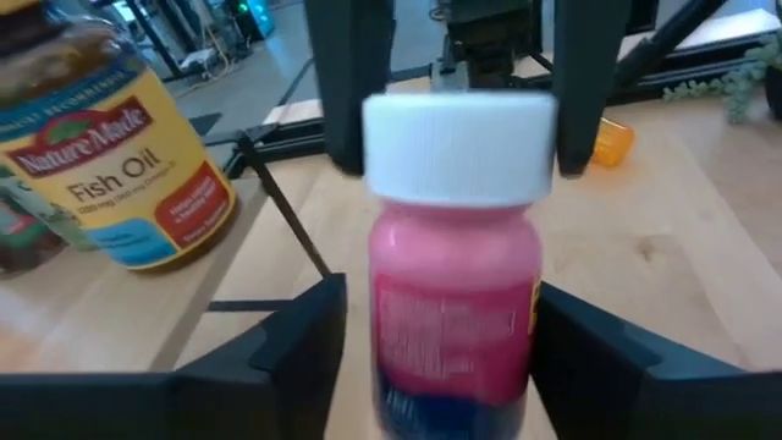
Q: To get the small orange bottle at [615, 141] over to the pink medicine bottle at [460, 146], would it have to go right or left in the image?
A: left
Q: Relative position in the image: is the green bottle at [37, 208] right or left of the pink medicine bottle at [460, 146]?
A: left
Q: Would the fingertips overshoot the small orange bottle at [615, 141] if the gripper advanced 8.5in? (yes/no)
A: no
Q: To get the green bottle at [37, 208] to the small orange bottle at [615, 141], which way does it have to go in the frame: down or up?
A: up
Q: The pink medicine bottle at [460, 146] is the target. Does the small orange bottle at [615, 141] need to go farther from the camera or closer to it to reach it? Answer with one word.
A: closer
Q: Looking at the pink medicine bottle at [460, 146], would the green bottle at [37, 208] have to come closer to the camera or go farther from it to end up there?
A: closer
